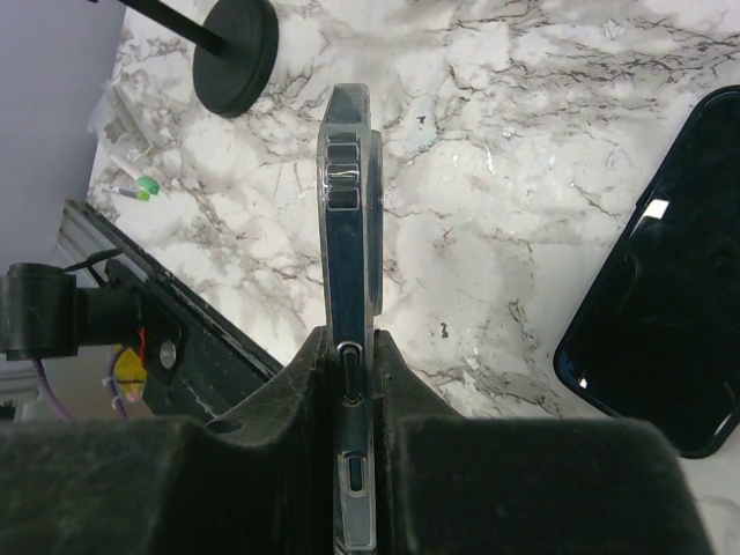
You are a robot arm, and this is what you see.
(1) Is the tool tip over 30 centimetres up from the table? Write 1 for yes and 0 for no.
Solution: 0
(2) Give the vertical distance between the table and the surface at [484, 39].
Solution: It's 0.0 centimetres up.
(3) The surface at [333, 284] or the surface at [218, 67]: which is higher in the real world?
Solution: It's the surface at [333, 284].
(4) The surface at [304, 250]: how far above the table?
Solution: It's 0.0 centimetres up.
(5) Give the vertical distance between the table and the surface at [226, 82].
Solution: It's 1.8 centimetres up.
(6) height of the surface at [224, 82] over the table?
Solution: Its height is 1.8 centimetres.
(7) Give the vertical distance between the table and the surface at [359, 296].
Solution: Its height is 17.1 centimetres.
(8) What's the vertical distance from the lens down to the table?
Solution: It's 24.8 centimetres up.
